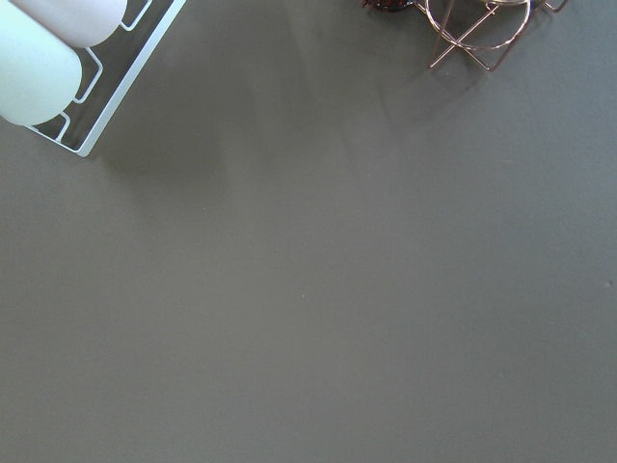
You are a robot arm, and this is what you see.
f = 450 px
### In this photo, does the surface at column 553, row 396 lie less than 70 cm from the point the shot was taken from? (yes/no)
yes

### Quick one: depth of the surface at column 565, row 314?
39.0 cm

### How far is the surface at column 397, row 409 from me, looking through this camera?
38.4 cm

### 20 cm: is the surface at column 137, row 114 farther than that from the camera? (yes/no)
yes

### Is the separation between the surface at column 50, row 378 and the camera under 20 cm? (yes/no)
no

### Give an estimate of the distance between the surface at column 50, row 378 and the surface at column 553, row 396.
44.0 cm

